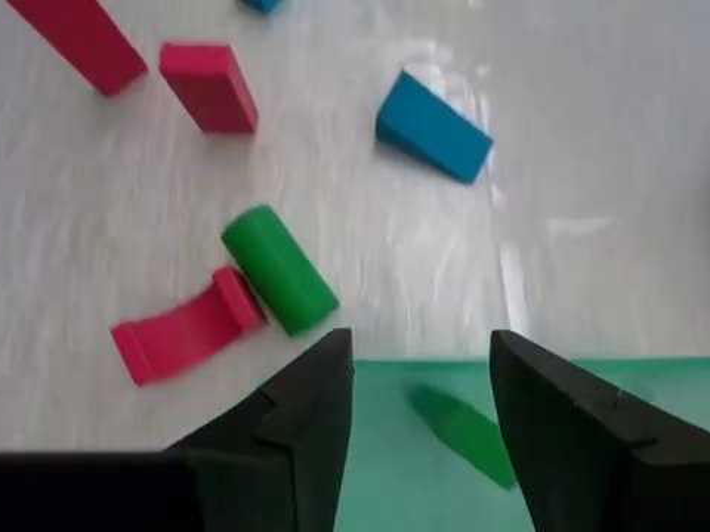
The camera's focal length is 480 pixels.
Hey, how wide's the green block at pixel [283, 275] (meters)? 0.029
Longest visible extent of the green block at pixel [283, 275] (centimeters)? 6.4
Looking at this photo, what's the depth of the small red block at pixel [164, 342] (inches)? 9.0
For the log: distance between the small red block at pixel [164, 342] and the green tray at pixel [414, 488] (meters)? 0.143
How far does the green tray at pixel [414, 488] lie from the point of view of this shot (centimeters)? 24.0
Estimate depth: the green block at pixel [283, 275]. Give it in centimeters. 22.9
